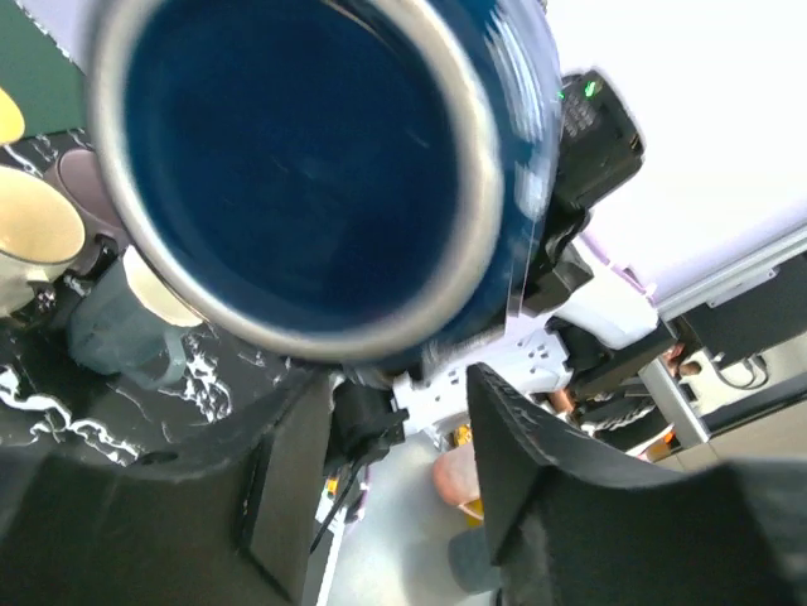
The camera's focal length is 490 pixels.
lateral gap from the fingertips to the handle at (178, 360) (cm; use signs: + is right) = -17.9
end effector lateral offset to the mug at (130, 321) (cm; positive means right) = -21.4
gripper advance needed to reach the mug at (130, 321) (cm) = 15.6
